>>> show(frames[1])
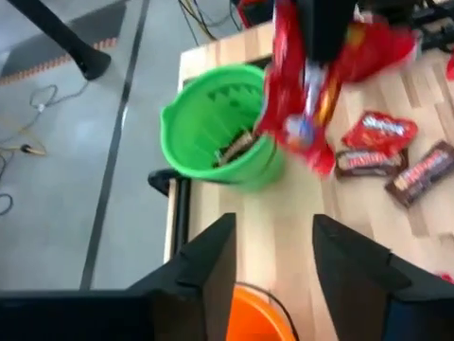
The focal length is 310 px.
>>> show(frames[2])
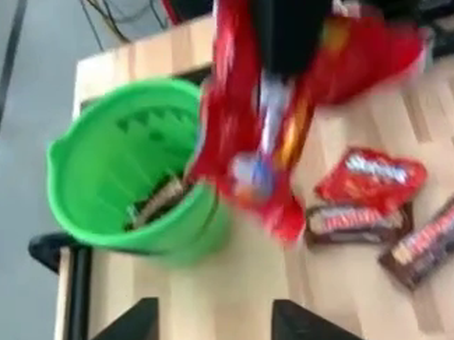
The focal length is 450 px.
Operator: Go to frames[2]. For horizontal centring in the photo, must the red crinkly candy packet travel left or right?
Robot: Left.
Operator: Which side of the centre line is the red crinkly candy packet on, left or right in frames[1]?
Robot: Right.
